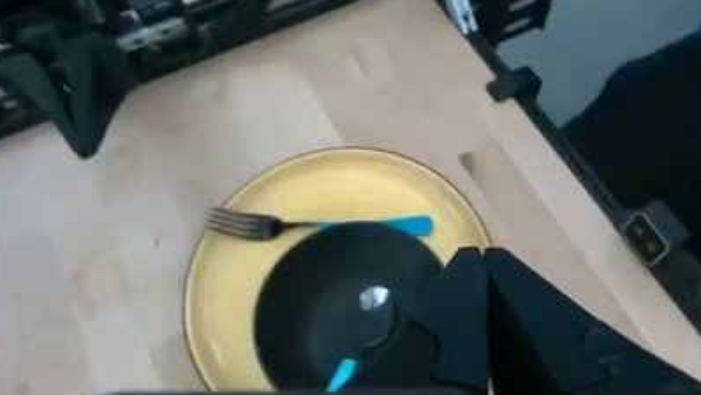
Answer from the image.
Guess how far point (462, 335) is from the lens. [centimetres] It's about 6.9 centimetres away.
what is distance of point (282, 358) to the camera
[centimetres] 43.1 centimetres, roughly.
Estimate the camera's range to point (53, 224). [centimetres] The depth is 58.7 centimetres.
